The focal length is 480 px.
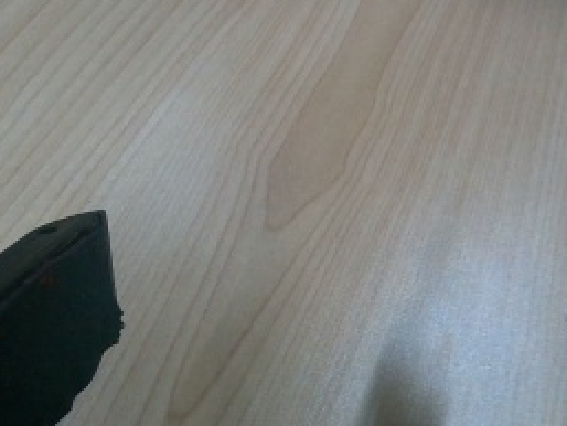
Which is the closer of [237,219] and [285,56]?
[237,219]

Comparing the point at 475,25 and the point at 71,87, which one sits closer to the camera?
the point at 71,87

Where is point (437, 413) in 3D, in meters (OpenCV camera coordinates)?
(0.040, 0.052, 0.121)

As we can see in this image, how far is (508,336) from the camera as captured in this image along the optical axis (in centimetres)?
13.3

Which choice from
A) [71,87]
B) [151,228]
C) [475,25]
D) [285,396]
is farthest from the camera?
[475,25]

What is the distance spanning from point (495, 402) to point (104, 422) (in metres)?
0.099

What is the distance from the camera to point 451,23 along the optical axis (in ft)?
0.651

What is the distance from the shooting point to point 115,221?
0.142 metres

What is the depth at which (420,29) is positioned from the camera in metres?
0.195

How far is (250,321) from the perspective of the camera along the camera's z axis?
13.0cm

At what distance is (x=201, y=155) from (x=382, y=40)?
0.090 meters

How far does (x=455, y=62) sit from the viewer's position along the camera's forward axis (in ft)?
0.613

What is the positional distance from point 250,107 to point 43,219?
0.075 metres

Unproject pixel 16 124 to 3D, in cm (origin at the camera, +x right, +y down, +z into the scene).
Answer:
(-8.6, -2.9, 15.6)

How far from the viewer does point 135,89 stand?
0.548ft

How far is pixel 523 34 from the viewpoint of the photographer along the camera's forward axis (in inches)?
7.86

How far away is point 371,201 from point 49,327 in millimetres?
105

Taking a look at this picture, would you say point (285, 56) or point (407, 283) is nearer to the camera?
point (407, 283)

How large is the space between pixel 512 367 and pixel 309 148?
0.293 ft

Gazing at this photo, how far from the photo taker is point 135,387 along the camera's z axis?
0.391ft

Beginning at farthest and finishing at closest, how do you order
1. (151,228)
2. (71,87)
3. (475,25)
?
(475,25), (71,87), (151,228)

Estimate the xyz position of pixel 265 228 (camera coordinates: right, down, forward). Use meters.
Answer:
(-0.005, 0.005, 0.144)

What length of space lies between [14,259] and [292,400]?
0.253 feet
